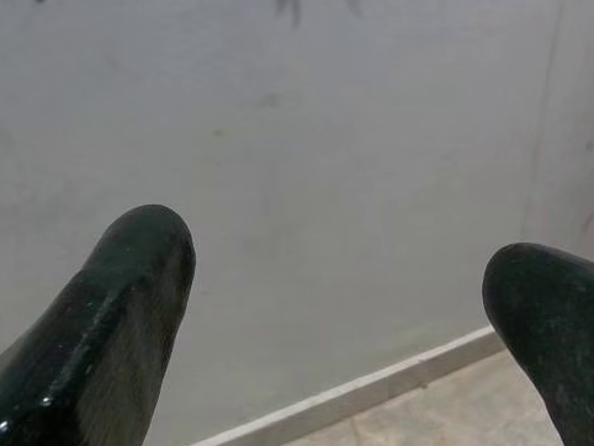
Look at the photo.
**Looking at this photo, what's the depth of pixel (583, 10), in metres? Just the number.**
0.767

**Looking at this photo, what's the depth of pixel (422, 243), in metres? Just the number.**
0.865

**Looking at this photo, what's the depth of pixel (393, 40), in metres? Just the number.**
0.652

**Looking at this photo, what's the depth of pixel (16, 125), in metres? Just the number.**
0.534

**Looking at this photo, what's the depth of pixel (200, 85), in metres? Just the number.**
0.585

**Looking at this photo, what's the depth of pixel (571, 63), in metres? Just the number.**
0.806

